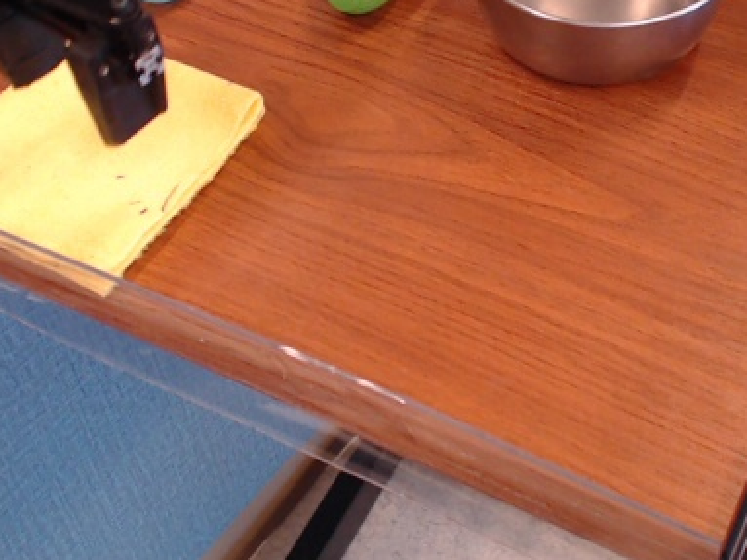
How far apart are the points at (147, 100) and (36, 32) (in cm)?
5.9
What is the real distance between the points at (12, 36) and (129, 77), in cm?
6.9
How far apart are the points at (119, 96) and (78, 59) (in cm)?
2.6
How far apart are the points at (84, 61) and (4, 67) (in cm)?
7.3
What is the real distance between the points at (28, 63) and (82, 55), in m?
0.076
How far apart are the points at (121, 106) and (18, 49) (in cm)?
6.6
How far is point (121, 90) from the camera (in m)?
0.415
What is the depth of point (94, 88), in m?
0.400
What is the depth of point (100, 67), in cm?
39.0
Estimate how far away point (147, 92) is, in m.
0.426
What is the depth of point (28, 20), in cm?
44.4
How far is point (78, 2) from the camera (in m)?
0.381
